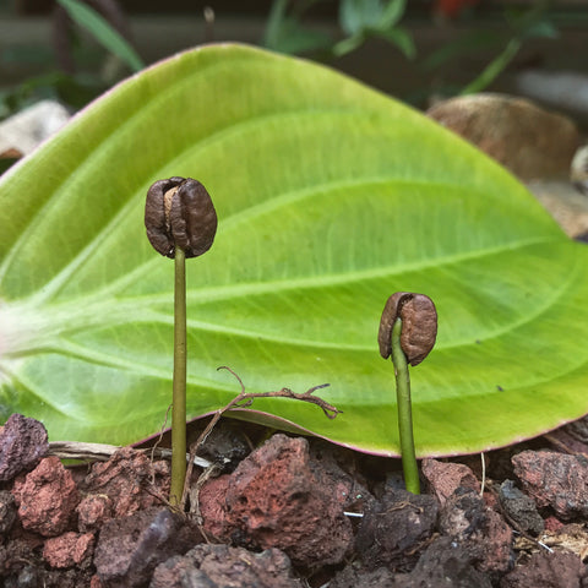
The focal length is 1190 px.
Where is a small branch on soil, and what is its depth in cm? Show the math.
Location: (246, 403)
Opposite edges: (190, 451), (327, 384)
Size in the image = √((327 − 190)² + (451 − 384)²) = 153 px
Actual size ≈ 2.7 cm
Depth = focal length × actual size / size in the image = 1190 × 2.7 / 153 = 21.0 cm
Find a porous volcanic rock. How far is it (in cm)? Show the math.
Location: (282, 505)
Opposite edges: (205, 485), (350, 527)
Size in the image = √((350 − 205)² + (527 − 485)²) = 151 px
Actual size ≈ 2.4 cm
Depth = focal length × actual size / size in the image = 1190 × 2.4 / 151 = 18.9 cm
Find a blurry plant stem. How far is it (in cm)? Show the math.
Location: (179, 382)
Opposite edges: (177, 505), (179, 248)
Size in the image = √((179 − 177)² + (505 − 248)²) = 257 px
Actual size ≈ 4.1 cm
Depth = focal length × actual size / size in the image = 1190 × 4.1 / 257 = 19.0 cm
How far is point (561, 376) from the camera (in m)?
0.229
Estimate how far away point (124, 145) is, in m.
0.236
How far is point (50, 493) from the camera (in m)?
0.196
